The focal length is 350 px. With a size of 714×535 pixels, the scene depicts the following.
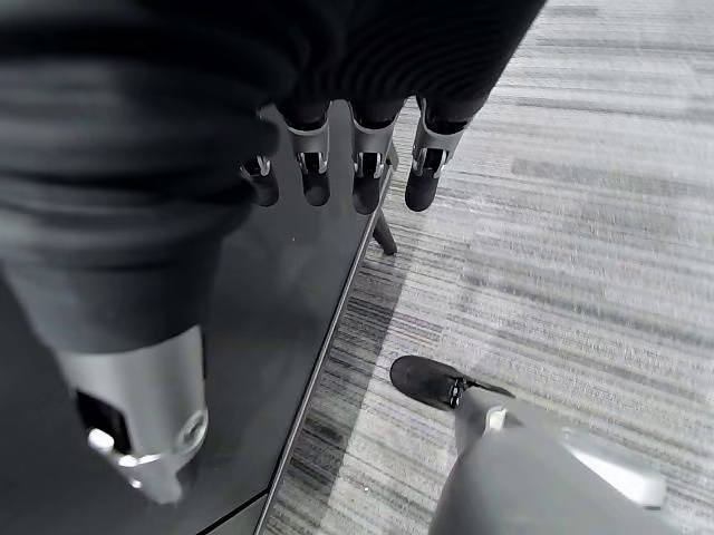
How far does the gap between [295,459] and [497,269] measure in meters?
0.465

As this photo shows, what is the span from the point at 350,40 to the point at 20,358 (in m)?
0.169

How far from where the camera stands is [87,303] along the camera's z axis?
0.060m

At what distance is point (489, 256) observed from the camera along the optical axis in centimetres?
58.0

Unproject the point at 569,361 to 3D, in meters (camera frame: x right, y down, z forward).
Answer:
(0.329, 0.111, 0.509)

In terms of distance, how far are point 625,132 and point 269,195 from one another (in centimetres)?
66.2

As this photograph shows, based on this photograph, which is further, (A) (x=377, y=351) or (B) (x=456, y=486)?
(A) (x=377, y=351)

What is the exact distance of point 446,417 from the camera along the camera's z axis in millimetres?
540

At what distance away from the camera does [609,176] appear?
551 mm

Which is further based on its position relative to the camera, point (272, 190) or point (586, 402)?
point (586, 402)

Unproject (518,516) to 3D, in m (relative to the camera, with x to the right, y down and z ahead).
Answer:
(0.047, 0.061, 0.093)

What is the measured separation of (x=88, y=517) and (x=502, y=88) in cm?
78.4

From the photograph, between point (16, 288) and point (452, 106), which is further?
point (452, 106)

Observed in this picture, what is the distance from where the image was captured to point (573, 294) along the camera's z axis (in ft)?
1.733

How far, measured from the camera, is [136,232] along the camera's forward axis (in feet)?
0.195

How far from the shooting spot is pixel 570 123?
58.8 centimetres

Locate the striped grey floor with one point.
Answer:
(591,223)

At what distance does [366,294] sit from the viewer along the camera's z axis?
0.633 metres
